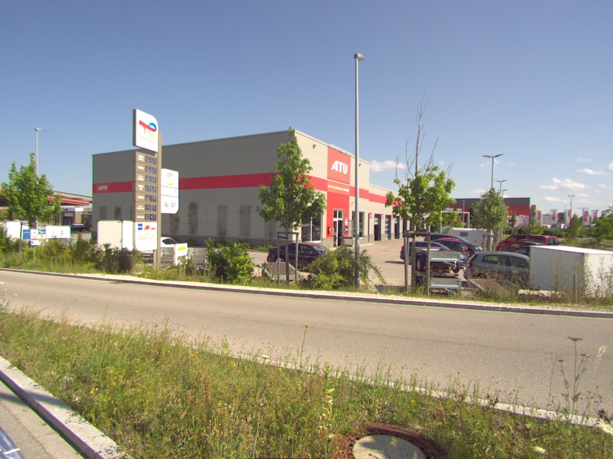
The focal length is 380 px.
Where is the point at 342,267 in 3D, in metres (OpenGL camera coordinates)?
(1.05, -1.10, -11.39)

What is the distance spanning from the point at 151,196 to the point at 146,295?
6.56 meters

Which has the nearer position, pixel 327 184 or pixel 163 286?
pixel 163 286

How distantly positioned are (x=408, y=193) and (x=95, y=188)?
3863 cm

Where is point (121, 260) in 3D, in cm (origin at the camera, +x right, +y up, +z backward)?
(-800, -131, -1608)

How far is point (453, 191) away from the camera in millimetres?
11235

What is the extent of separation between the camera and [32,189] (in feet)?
60.8

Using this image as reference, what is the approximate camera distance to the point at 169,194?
1648 cm

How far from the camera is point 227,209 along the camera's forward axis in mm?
31475

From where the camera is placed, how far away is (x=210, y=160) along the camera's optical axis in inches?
1273

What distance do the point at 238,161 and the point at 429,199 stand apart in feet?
74.1

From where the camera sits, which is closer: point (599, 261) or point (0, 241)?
point (599, 261)

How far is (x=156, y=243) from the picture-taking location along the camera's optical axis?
15.6 metres

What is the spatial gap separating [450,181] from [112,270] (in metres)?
13.1

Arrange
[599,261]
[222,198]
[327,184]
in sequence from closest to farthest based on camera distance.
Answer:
[599,261] < [222,198] < [327,184]

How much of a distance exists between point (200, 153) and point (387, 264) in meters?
18.7

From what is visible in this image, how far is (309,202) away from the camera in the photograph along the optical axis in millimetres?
12817

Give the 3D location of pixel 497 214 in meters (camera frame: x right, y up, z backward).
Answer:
(13.45, 1.01, -27.81)

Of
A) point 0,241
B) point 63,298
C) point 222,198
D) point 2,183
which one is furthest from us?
point 222,198

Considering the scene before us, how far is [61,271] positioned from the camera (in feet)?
47.8

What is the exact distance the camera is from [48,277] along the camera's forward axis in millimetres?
13608

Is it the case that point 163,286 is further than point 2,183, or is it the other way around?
point 2,183

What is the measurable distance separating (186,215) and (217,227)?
3.78m
